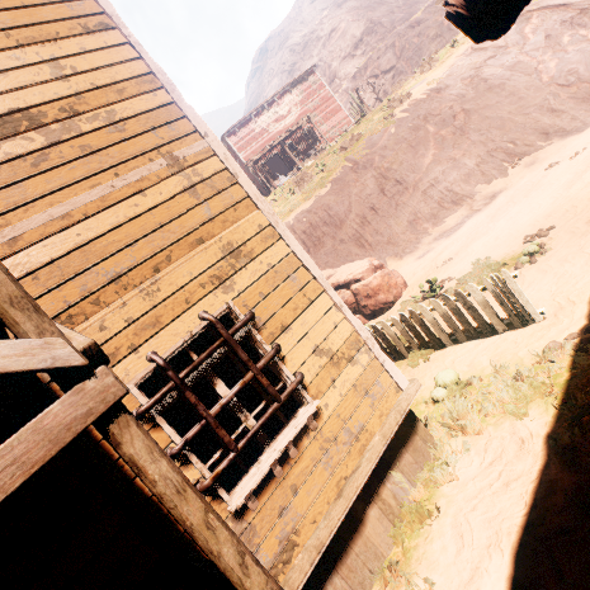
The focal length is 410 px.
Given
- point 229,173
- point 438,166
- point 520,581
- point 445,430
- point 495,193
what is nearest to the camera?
point 520,581

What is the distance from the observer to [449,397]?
637cm

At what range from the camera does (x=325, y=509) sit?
4.16 meters

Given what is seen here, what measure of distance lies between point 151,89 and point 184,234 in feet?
6.15

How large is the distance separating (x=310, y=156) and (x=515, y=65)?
16.9 metres

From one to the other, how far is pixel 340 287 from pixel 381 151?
9630 mm

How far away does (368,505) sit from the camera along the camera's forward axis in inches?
181

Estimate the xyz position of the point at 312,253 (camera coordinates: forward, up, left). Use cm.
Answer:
(1932, 195, -75)

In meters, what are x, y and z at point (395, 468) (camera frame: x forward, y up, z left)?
(4.98, -2.13, -1.20)

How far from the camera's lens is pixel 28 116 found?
3845 mm

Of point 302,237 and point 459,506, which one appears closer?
point 459,506

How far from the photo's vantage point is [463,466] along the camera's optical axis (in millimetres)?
5005

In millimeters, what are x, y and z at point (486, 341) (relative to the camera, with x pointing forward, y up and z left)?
(7247, -819, -3256)

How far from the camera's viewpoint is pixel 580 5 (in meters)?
20.4

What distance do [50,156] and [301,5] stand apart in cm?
8635

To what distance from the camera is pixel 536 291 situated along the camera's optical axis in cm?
773

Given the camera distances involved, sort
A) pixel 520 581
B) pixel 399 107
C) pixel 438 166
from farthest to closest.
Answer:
1. pixel 399 107
2. pixel 438 166
3. pixel 520 581

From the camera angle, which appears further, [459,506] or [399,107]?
[399,107]

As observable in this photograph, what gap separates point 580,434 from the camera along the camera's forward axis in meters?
4.27

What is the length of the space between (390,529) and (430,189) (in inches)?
647

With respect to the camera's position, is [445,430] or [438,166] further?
[438,166]

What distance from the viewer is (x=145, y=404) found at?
11.3ft

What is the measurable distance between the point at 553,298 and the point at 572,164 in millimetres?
8195
